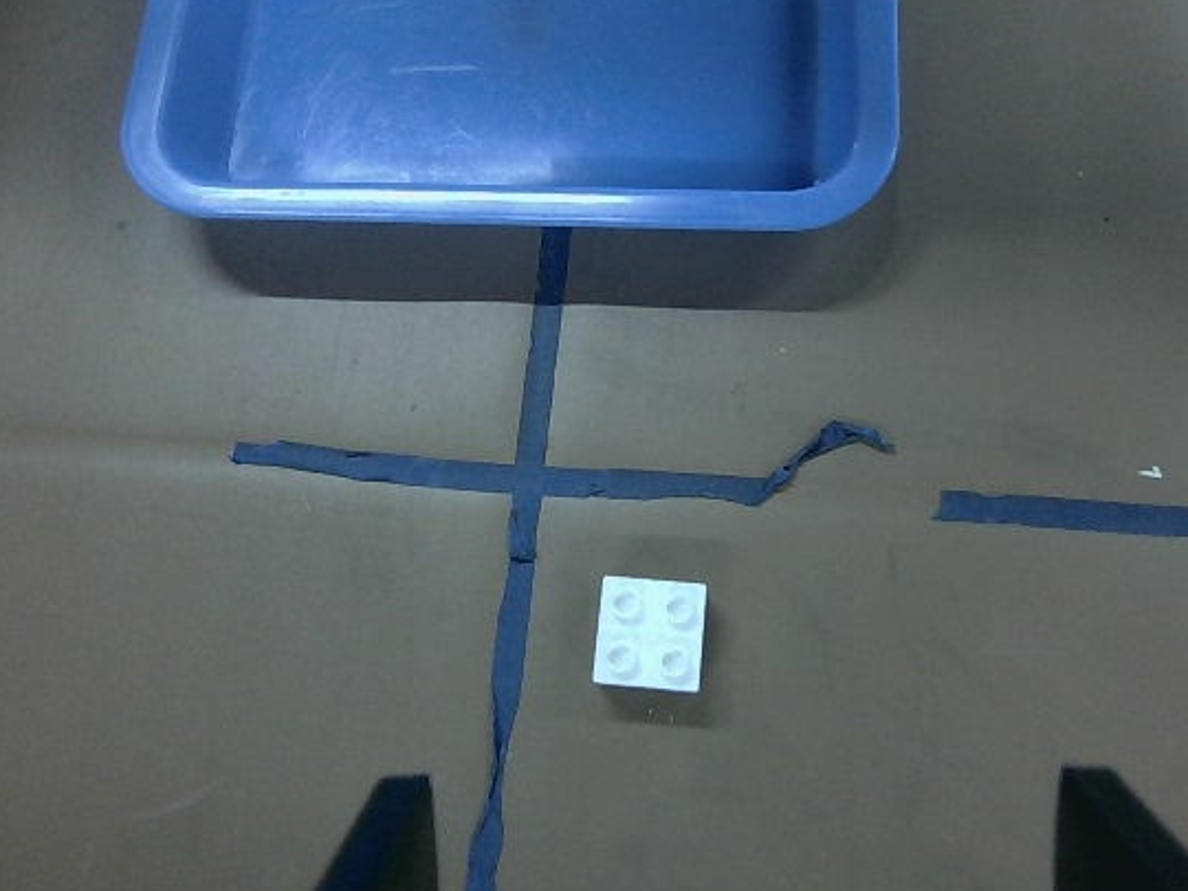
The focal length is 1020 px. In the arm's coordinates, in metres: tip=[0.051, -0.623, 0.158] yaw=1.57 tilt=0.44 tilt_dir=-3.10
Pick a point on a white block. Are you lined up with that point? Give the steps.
White block: at (652, 617)
Spot straight below the gripper: (720, 787)
Error right in the image ~ -0.019 m
Error up in the image ~ 0.049 m
Image right, in the arm's axes = (cos(yaw), sin(yaw)) = (cos(1.57), sin(1.57)) = (0.001, 1.000)
Image up, in the arm's axes = (-sin(yaw), cos(yaw)) = (-1.000, 0.001)
Move = error right * image right + error up * image up = -0.019 * (0.001, 1.000) + 0.049 * (-1.000, 0.001) = (-0.049, -0.019) m
Goal = tip + move = (0.051, -0.623) + (-0.049, -0.019) = (0.002, -0.642) m
Distance to move = sqrt((-0.049)**2 + (-0.019)**2) = 0.053 m
Lined up (within 0.02 m)? 0.053 >= 0.02, so no
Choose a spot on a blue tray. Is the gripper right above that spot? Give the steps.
Blue tray: at (632, 64)
Spot straight below the gripper: (720, 787)
Error right in the image ~ -0.023 m
Error up in the image ~ 0.254 m
Image right, in the arm's axes = (cos(yaw), sin(yaw)) = (cos(1.57), sin(1.57)) = (0.001, 1.000)
Image up, in the arm's axes = (-sin(yaw), cos(yaw)) = (-1.000, 0.001)
Move = error right * image right + error up * image up = -0.023 * (0.001, 1.000) + 0.254 * (-1.000, 0.001) = (-0.254, -0.023) m
Goal = tip + move = (0.051, -0.623) + (-0.254, -0.023) = (-0.203, -0.646) m
Distance to move = sqrt((-0.254)**2 + (-0.023)**2) = 0.255 m
Lined up (within 0.02 m)? 0.255 >= 0.02, so no
